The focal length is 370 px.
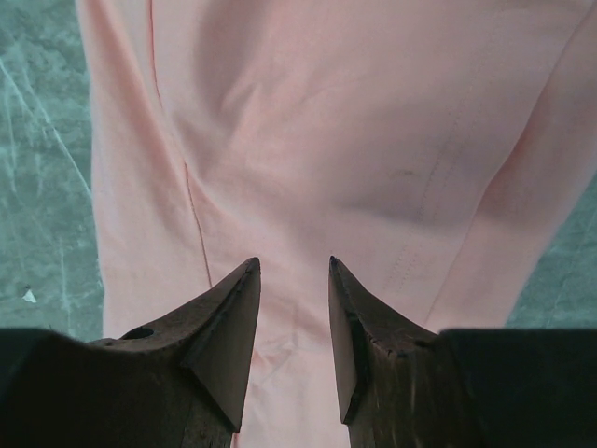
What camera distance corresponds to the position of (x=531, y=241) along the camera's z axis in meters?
0.176

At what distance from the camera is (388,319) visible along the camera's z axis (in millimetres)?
86

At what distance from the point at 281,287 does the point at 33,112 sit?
16.0 centimetres

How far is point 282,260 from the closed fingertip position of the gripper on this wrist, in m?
0.052

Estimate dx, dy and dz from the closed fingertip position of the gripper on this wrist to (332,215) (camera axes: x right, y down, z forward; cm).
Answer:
(1.9, -2.2, 3.7)

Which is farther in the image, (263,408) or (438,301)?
(263,408)

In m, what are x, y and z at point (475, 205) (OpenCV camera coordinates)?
(0.081, -0.008, 0.174)

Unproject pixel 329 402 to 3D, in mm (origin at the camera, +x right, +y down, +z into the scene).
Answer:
(15, 117, 236)

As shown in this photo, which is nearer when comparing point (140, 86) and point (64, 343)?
point (64, 343)

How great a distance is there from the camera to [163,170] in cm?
19.0

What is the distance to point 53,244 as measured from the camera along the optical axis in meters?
0.220

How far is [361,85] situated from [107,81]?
0.122 meters

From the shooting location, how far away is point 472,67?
15.1cm

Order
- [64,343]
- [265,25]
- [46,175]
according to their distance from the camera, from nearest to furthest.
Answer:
[64,343] < [265,25] < [46,175]

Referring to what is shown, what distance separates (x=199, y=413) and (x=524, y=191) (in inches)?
6.45

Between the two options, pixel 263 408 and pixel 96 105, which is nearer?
pixel 96 105

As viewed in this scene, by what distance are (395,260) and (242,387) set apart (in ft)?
0.345

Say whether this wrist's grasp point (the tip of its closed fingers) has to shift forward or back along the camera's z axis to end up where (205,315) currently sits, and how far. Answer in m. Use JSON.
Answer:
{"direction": "back", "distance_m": 0.061}

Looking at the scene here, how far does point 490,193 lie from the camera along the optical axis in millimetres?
171

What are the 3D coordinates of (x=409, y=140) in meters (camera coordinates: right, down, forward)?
(0.047, -0.037, 0.167)

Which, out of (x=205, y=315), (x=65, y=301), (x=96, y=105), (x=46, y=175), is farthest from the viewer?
(x=65, y=301)

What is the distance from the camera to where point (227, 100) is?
0.563 feet

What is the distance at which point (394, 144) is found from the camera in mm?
168

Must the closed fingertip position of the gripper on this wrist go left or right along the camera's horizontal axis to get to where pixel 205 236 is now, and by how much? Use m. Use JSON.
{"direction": "left", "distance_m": 0.050}

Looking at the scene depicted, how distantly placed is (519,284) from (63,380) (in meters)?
0.200

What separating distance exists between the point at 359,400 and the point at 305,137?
0.420ft

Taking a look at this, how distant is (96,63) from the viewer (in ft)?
0.569
